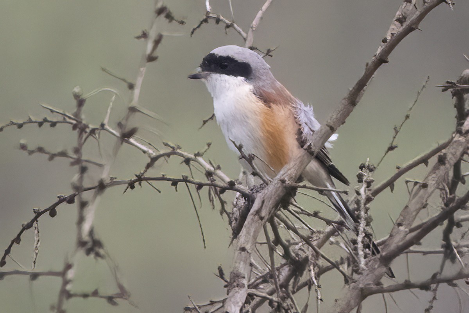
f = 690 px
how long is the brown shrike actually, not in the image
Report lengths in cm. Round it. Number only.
18
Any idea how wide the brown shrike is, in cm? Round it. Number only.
5
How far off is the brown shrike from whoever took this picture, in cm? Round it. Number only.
43
